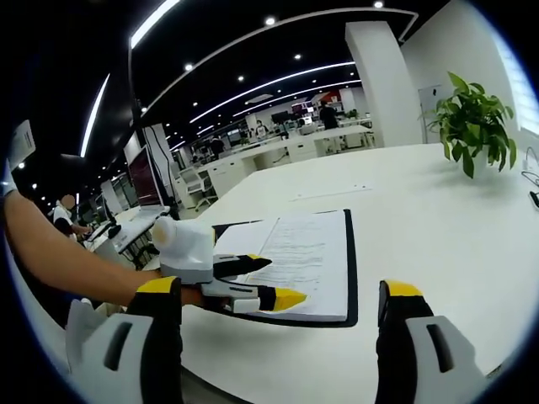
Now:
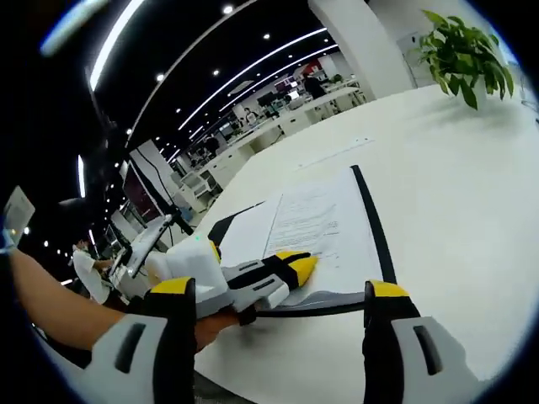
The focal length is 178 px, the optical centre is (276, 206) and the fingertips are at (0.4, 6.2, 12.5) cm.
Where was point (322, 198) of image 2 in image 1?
[313, 232]
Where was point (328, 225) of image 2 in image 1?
[314, 257]
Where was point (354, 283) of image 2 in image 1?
[327, 307]
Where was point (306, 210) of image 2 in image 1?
[297, 239]
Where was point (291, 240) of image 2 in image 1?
[279, 260]
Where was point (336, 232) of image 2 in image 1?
[320, 265]
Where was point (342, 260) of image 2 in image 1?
[320, 286]
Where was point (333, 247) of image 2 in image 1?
[315, 274]
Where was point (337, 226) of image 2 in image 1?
[321, 260]
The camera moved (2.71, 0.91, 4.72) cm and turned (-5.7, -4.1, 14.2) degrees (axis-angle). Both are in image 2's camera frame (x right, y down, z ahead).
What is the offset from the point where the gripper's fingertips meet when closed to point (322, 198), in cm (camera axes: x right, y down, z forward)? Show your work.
In image 1: (313, 232)
Lens distortion: small
Without the rotation = (313, 232) rotated by (5.7, 4.1, -14.2) degrees = (329, 203)
Shift in x = 329 − 322 = 7 px, too small to triangulate
Depth ≈ 34.0 cm
Right of the camera ≈ 9.1 cm
Down from the camera ≈ -1.6 cm
From the fingertips = (right, down, depth) − fingertips = (9.1, -1.6, 34.0) − (0.4, 6.2, 12.5) = (8.7, -7.8, 21.5) cm
Between the fingers? no
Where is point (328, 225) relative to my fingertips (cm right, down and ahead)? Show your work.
In image 1: (314, 257)
Lens distortion: small
Without the rotation = (314, 257) rotated by (5.7, 4.1, -14.2) degrees = (336, 227)
Shift in x = 336 − 328 = 8 px, too small to triangulate
Depth ≈ 27.3 cm
Right of the camera ≈ 8.2 cm
Down from the camera ≈ 2.9 cm
From the fingertips = (right, down, depth) − fingertips = (8.2, 2.9, 27.3) − (0.4, 6.2, 12.5) = (7.8, -3.3, 14.8) cm
Between the fingers? no
